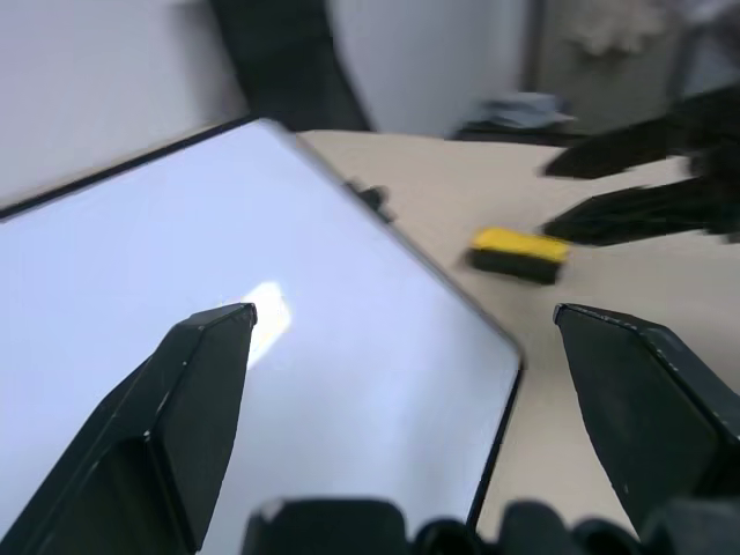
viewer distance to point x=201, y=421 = 0.071 metres
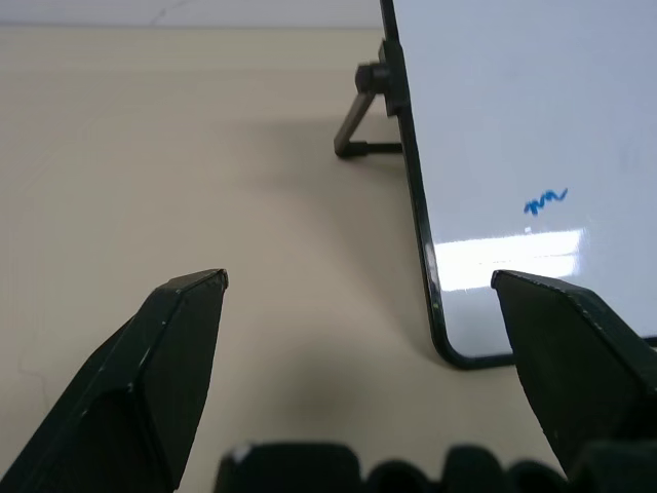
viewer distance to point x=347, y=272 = 0.197 metres
